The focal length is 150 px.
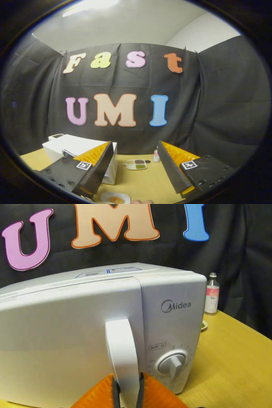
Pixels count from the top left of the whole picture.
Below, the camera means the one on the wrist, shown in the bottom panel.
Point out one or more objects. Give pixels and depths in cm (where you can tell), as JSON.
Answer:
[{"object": "vertical door handle", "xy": [123, 351], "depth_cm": 10.4}, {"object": "yellow wooden table", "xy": [248, 374]}]

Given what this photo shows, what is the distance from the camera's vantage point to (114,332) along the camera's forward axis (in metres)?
0.112

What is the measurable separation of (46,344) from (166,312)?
4.84 inches

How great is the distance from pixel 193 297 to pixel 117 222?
531 millimetres

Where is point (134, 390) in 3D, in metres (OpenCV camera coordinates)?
(-0.001, 0.090, 0.116)

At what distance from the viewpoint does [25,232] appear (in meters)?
0.439

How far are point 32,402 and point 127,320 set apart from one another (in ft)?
0.835

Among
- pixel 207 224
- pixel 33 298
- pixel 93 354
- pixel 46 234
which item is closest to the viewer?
pixel 33 298

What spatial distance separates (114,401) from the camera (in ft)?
0.270

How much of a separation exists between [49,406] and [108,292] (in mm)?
251

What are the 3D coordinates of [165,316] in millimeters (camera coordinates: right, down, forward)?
(28, 11, 135)

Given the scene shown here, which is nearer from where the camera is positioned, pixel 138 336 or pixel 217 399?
pixel 138 336

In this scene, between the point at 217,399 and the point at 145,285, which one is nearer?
the point at 145,285

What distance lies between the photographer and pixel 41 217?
424mm

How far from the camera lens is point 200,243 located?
581 mm

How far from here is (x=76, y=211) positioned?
17.57 inches

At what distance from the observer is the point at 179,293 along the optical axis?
0.130 m

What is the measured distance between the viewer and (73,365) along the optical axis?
0.133 metres
